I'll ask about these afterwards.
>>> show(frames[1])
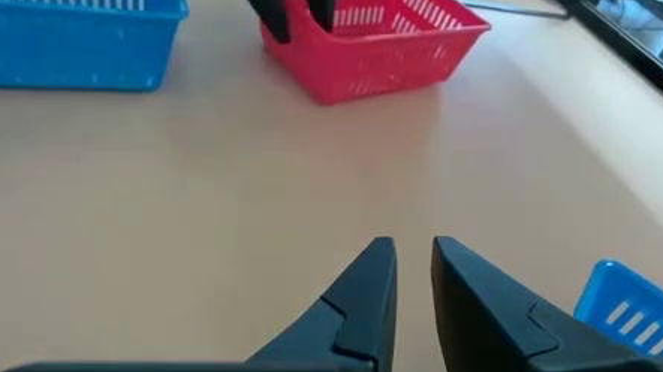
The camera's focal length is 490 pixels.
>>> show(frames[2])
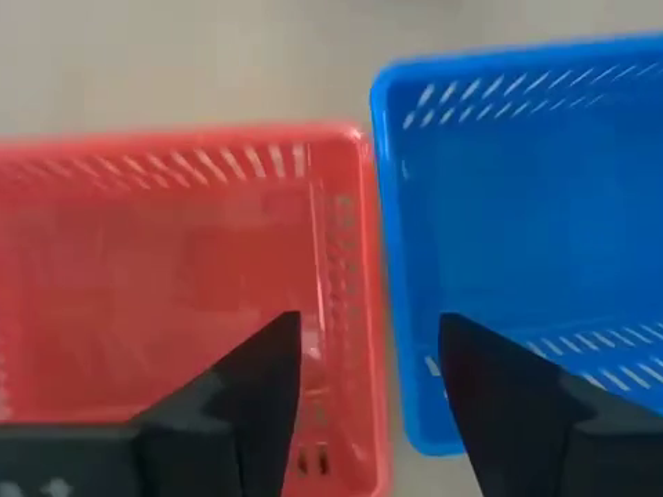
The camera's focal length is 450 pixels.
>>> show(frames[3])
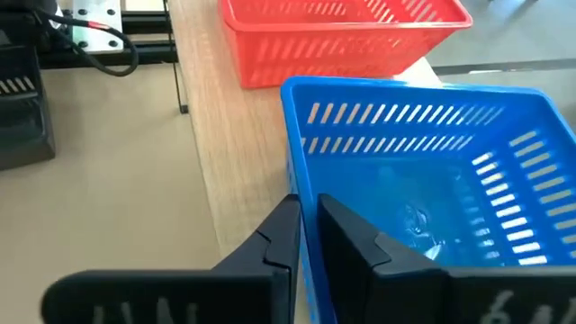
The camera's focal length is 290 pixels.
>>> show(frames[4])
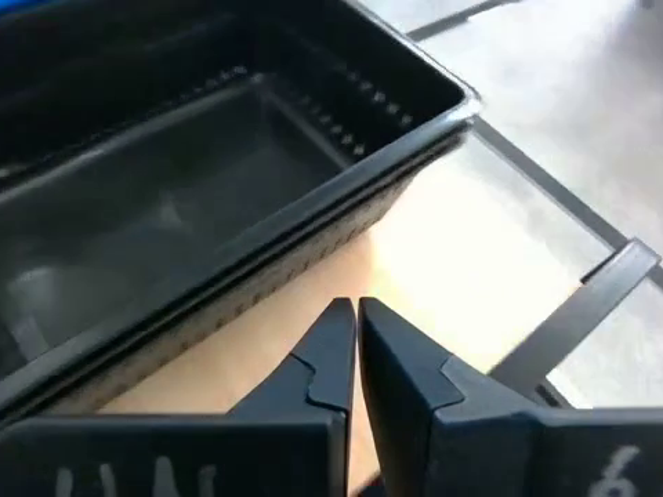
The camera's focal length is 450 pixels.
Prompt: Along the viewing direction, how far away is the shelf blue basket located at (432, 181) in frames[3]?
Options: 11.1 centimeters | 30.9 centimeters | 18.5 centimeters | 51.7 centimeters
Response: 18.5 centimeters

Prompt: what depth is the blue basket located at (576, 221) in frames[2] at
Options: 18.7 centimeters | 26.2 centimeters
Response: 18.7 centimeters

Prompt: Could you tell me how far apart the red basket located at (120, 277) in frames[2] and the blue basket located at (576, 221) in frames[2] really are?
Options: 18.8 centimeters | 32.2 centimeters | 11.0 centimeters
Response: 18.8 centimeters

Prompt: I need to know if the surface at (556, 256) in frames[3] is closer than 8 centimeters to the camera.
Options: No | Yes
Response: No

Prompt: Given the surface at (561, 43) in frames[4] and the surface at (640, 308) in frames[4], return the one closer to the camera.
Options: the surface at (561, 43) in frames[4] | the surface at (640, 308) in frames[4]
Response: the surface at (640, 308) in frames[4]

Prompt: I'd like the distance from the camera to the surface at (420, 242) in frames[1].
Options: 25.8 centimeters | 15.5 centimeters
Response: 25.8 centimeters

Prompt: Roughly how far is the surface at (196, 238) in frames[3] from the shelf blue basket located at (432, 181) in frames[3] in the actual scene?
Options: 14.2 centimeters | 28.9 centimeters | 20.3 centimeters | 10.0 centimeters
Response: 20.3 centimeters

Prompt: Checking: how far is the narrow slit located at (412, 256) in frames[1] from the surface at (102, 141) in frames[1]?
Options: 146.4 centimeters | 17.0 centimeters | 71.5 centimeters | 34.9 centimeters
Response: 17.0 centimeters

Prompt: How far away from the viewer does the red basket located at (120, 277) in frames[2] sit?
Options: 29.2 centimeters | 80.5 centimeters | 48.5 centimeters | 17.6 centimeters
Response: 17.6 centimeters

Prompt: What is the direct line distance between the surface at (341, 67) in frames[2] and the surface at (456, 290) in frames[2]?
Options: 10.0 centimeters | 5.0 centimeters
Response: 10.0 centimeters

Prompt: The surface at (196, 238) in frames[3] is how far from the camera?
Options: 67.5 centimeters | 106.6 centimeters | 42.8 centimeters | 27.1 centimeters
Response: 27.1 centimeters

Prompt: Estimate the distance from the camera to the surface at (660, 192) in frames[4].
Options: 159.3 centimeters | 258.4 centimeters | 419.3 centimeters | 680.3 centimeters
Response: 159.3 centimeters

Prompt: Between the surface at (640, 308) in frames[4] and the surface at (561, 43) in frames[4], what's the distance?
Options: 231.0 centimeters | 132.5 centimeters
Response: 132.5 centimeters

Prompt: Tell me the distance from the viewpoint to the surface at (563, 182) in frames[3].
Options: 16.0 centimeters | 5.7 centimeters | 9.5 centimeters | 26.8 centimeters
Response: 16.0 centimeters

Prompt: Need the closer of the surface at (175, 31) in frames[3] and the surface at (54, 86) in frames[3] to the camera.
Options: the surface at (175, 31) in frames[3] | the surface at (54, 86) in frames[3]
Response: the surface at (175, 31) in frames[3]

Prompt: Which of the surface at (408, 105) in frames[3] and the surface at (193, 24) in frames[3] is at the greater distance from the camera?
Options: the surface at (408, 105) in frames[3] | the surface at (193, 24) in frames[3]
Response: the surface at (193, 24) in frames[3]

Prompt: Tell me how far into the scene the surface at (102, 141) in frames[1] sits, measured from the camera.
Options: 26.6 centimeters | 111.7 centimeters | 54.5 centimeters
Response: 26.6 centimeters

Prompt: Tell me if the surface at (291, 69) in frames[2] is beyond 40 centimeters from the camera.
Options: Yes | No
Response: No

